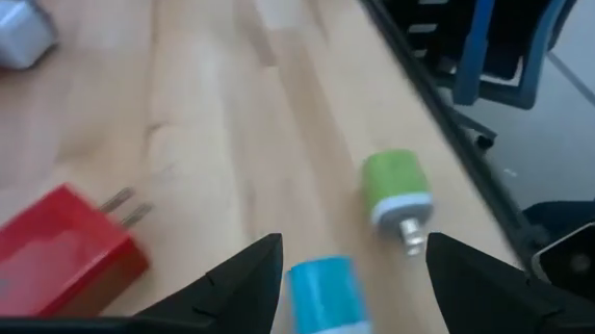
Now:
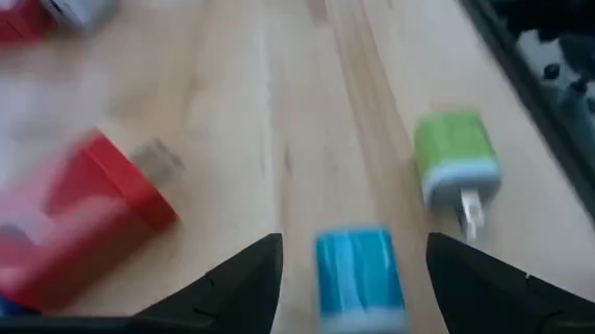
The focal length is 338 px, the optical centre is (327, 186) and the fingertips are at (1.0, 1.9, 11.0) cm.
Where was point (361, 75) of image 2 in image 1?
[309, 115]
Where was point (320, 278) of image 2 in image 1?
[296, 304]
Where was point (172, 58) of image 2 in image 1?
[123, 101]
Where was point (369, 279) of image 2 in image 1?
[338, 300]
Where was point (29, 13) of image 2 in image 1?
out of view
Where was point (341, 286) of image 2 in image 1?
[316, 308]
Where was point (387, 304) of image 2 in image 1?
[356, 321]
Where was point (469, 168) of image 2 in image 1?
[409, 198]
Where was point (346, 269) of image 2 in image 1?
[318, 294]
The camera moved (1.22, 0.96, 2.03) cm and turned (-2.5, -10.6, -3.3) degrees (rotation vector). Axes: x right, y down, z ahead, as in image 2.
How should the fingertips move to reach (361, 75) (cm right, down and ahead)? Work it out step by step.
Match in image 1: (309, 115)
Lens distortion: small
With the camera's turn undone = (309, 115) rotated by (2.5, 10.6, 3.3) degrees = (377, 100)
Parallax in y = 100 − 75 = 25 px
Pixels from centre = 100 − 186 = -86 px
Depth = (focal length × move down − pixels from centre × move ahead) / parallax = (338 × 0.96 − (-86) × 2.03) / 25 = (324.48 − (-174.58)) / 25 = 499.06 / 25 = 20.0 cm
Right of the camera = (x − centre x) × depth / focal length = (361 − 327) × 20.0 / 338 = 2.0 cm
Down from the camera = (y − centre y) × depth / focal length = (75 − 186) × 20.0 / 338 = -6.6 cm
From the fingertips = (right, down, depth) − fingertips = (2.0, -6.6, 20.0) − (1.0, 1.9, 11.0) = (1.0, -8.5, 9.0) cm
Is that point where the fingertips would close? no
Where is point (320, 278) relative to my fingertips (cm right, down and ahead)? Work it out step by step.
Match in image 1: (296, 304)
Lens distortion: small
With the camera's turn undone = (296, 304) rotated by (2.5, 10.6, 3.3) degrees = (352, 287)
Parallax in x = 352 − 320 = 32 px
Pixels from centre = 352 − 327 = 25 px
Depth = (focal length × move right − pixels from centre × move ahead) / parallax = (338 × 1.22 − 25 × 2.03) / 32 = (412.36 − 50.75) / 32 = 361.61 / 32 = 11.3 cm
Right of the camera = (x − centre x) × depth / focal length = (320 − 327) × 11.3 / 338 = -0.2 cm
Down from the camera = (y − centre y) × depth / focal length = (278 − 186) × 11.3 / 338 = 3.1 cm
From the fingertips = (right, down, depth) − fingertips = (-0.2, 3.1, 11.3) − (1.0, 1.9, 11.0) = (-1.2, 1.2, 0.3) cm
Is that point where the fingertips would close? maybe
